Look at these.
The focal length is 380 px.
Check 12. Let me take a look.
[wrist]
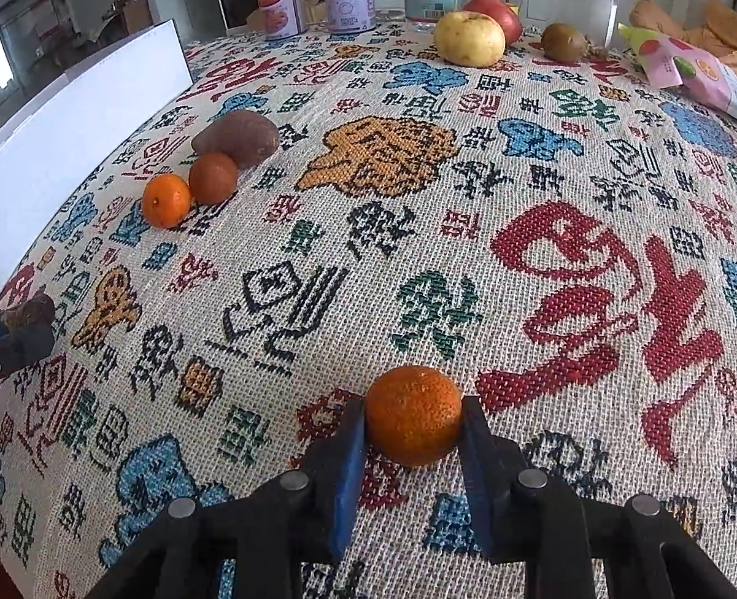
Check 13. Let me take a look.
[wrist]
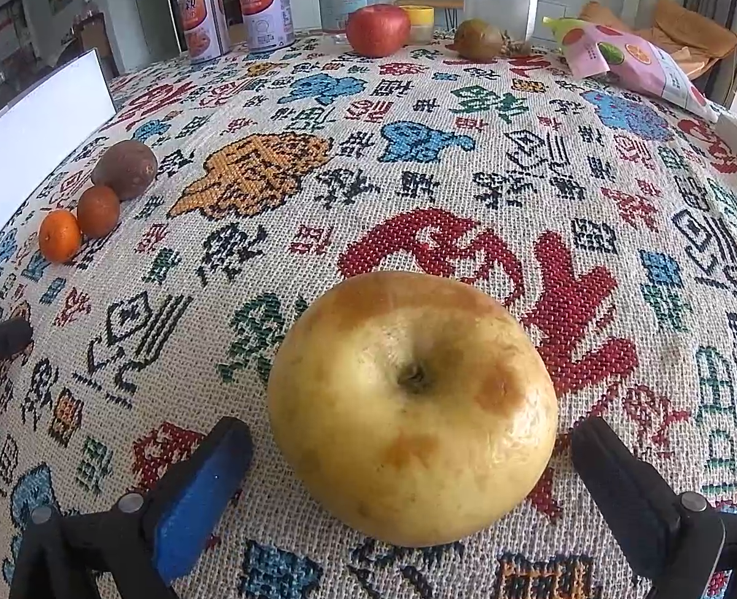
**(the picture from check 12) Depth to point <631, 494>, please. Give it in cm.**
About 9.4 cm from the camera.

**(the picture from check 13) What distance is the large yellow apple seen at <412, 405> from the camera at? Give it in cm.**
Maybe 7.4 cm.

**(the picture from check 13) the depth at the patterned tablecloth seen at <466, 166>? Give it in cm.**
Looks like 19.2 cm.

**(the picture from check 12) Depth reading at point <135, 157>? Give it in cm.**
About 28.8 cm.

